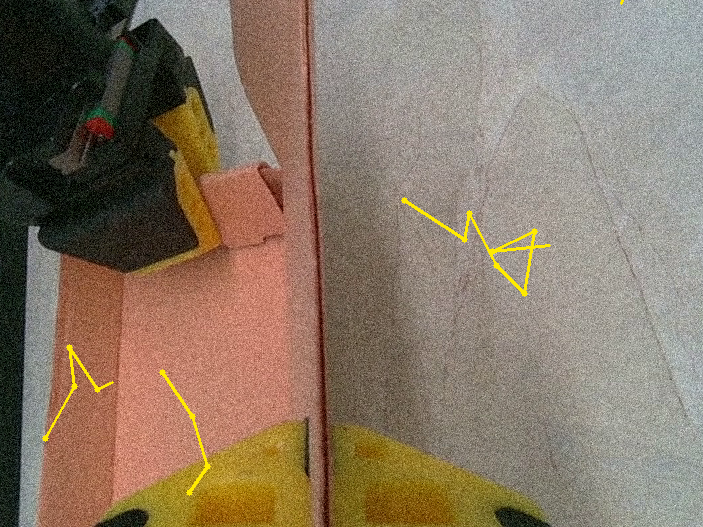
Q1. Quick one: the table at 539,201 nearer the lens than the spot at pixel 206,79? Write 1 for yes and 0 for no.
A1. 1

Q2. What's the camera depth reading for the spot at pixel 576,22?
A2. 18.3 centimetres

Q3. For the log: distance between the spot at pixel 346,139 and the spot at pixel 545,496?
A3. 15.7 centimetres

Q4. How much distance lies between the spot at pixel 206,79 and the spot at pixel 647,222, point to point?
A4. 24.8 centimetres

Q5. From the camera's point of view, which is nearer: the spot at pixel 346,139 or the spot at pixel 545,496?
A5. The spot at pixel 545,496

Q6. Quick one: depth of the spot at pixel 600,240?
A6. 16.7 centimetres

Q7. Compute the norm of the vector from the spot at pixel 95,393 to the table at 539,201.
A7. 18.9 centimetres

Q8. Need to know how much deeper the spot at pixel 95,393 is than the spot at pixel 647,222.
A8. 5.3 centimetres

